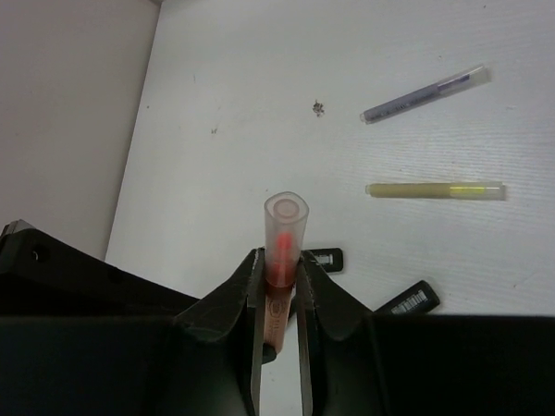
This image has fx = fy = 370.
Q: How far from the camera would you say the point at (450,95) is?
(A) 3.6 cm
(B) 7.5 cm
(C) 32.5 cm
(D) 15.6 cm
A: (C)
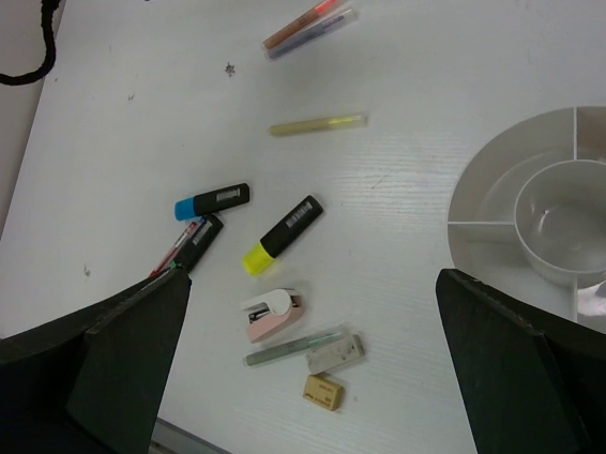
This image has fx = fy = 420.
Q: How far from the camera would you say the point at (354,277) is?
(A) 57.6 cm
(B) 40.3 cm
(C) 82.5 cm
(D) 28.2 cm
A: (B)
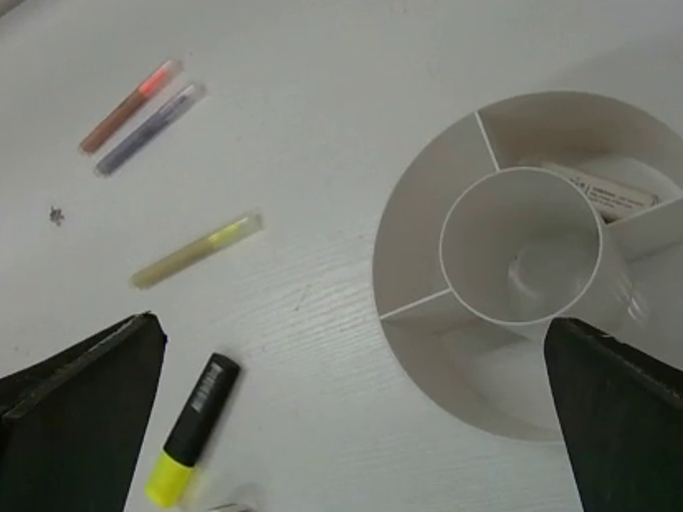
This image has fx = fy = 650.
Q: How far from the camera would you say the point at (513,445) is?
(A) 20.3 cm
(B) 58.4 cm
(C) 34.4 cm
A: (C)
